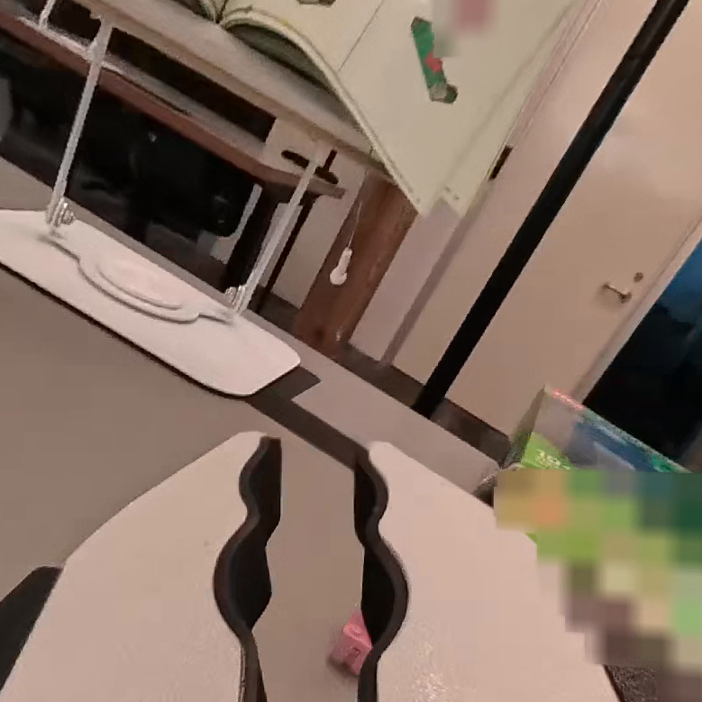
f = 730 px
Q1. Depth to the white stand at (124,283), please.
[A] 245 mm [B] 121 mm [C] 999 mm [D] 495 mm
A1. [D]

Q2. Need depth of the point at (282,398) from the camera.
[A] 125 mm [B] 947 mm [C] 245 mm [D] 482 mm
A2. [D]

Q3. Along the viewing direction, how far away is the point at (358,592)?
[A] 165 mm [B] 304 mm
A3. [B]

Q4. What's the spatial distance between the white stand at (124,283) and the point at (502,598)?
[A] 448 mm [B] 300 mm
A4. [A]

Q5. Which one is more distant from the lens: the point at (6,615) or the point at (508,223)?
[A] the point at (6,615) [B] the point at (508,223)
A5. [B]

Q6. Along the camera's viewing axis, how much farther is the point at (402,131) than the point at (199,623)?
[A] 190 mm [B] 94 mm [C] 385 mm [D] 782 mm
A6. [C]

